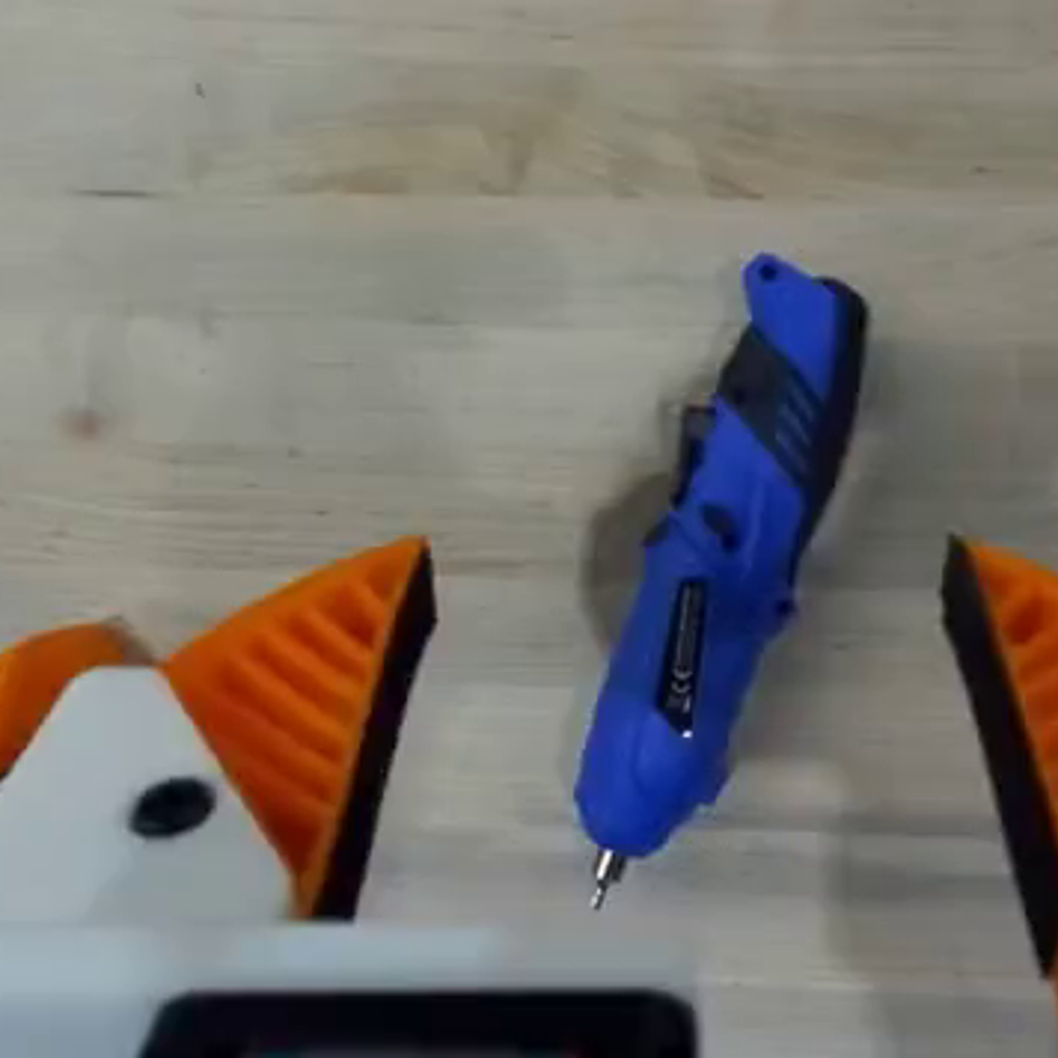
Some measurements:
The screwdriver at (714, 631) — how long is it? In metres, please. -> 0.219
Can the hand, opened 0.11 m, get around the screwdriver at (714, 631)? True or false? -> true
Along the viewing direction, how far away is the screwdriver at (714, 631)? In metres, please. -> 0.354
